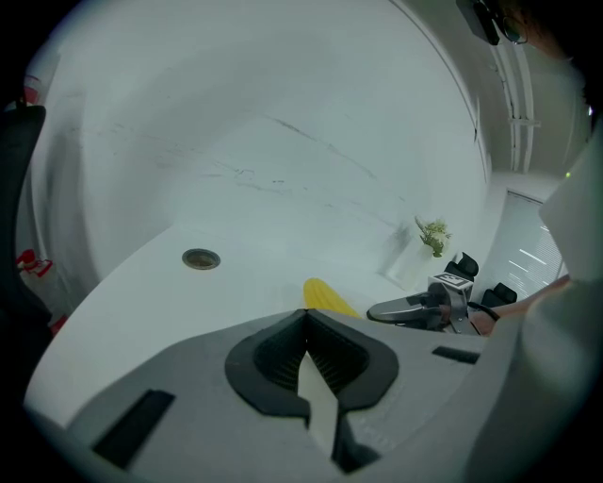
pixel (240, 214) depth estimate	0.334m
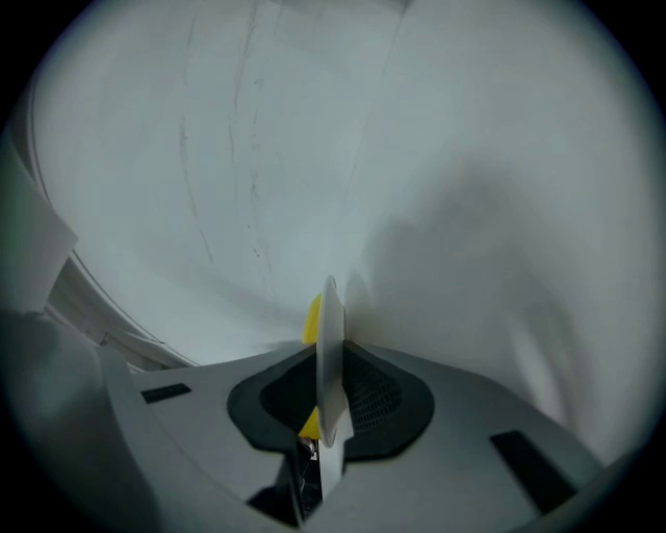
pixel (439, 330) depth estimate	0.072m
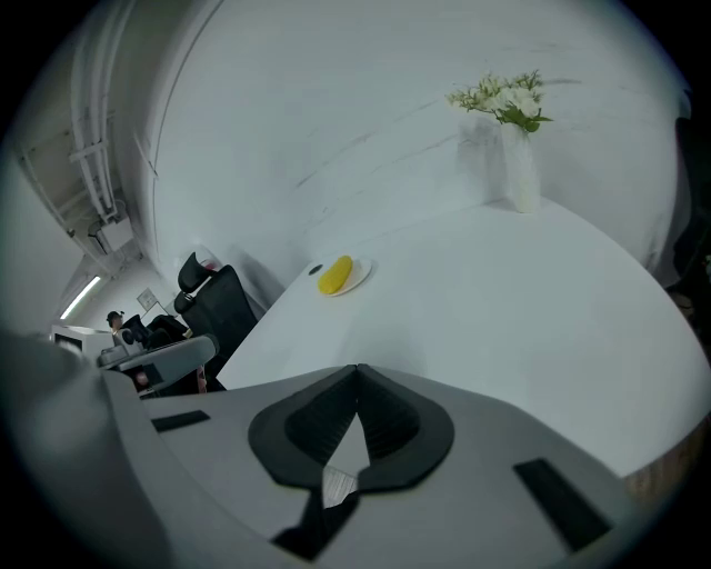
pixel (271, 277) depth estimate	1.039m
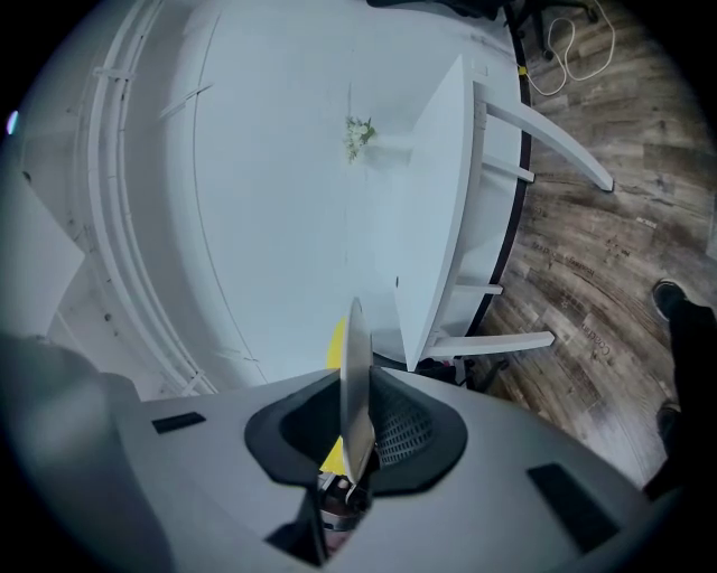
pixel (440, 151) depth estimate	0.363m
